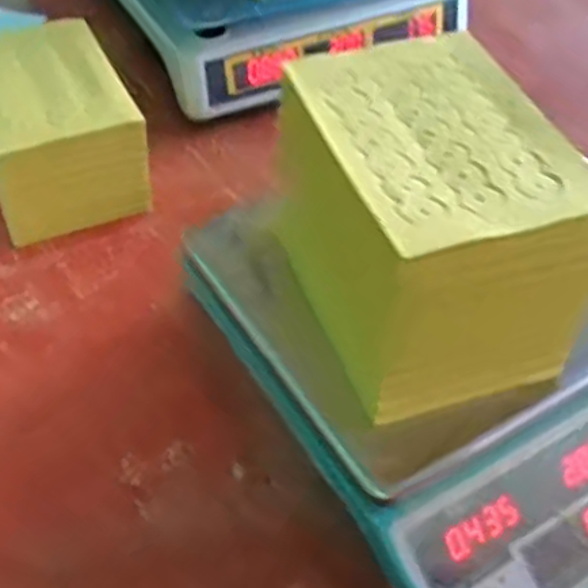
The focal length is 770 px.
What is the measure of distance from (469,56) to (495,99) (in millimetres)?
37

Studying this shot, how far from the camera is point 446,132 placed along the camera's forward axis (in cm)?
40.2

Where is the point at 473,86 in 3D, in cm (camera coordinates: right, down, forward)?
(9.7, -11.3, 42.6)

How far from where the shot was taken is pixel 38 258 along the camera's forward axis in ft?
2.021

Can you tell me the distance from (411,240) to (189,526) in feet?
0.819

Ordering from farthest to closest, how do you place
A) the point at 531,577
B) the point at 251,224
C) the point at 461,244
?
the point at 251,224 → the point at 531,577 → the point at 461,244

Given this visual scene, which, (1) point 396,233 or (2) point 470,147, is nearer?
(1) point 396,233

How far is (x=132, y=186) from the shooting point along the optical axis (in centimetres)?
63.4

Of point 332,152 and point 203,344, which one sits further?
point 203,344

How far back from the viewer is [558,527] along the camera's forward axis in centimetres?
43.5

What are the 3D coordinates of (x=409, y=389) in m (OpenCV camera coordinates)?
(0.061, 0.050, 0.405)

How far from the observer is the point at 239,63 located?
70.1 centimetres

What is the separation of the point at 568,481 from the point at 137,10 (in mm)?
559

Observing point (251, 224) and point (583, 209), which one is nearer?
point (583, 209)

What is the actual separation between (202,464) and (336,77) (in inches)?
10.22

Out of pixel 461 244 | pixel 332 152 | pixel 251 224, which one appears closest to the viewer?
pixel 461 244

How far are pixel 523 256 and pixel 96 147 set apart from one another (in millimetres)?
343

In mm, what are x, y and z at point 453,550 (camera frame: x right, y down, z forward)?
(86, 139, 414)

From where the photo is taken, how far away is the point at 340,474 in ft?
1.356

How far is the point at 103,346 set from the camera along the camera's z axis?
564 millimetres

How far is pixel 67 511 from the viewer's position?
0.474 metres

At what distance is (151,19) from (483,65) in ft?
1.235

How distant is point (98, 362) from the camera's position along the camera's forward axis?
1.820 ft
